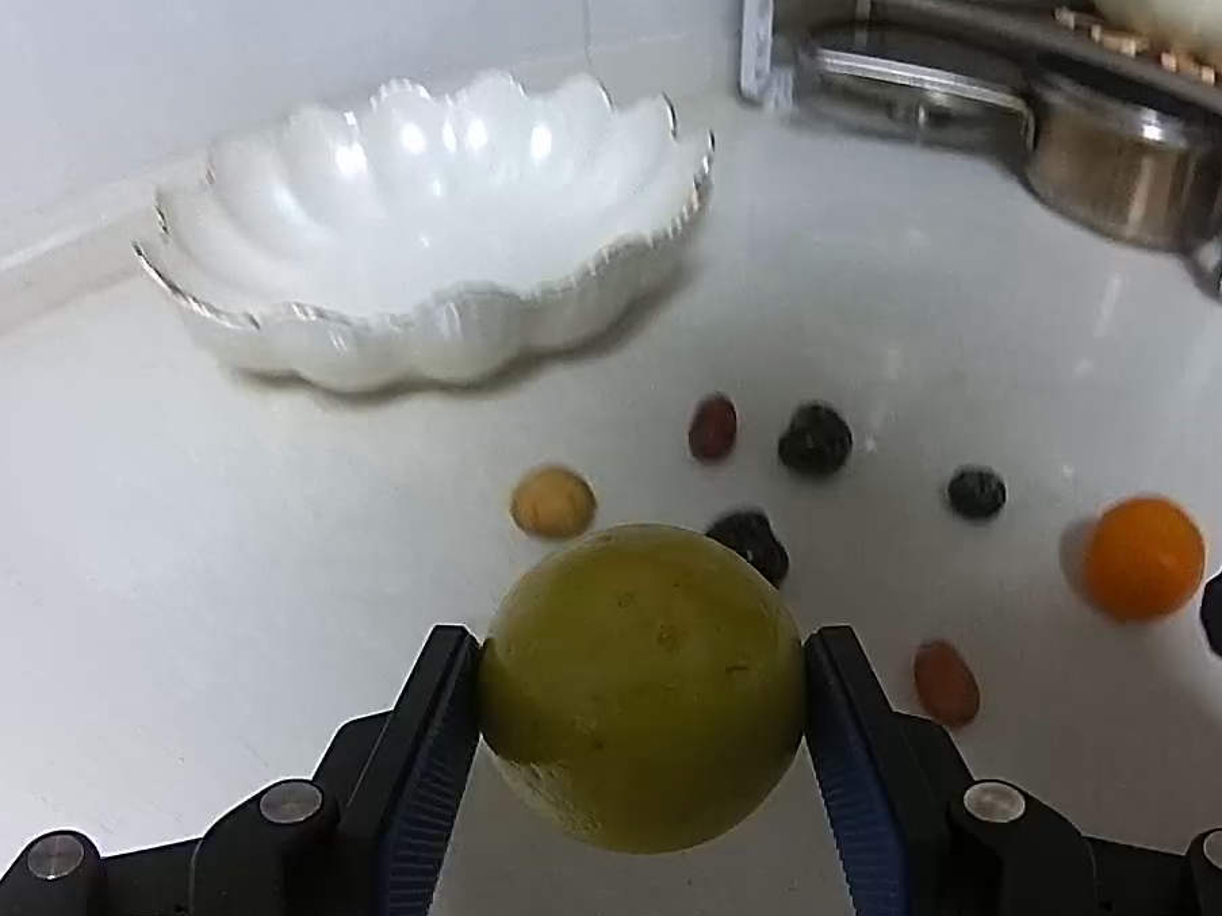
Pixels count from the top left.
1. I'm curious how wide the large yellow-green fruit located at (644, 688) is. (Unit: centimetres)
4.4 cm
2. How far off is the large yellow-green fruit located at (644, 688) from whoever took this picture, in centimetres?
9.4 cm
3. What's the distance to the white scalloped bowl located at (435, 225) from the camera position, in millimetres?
456 mm
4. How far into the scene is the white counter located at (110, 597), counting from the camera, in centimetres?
26.1 cm
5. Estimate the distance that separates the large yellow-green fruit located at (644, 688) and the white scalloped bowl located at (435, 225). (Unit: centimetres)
40.8 cm
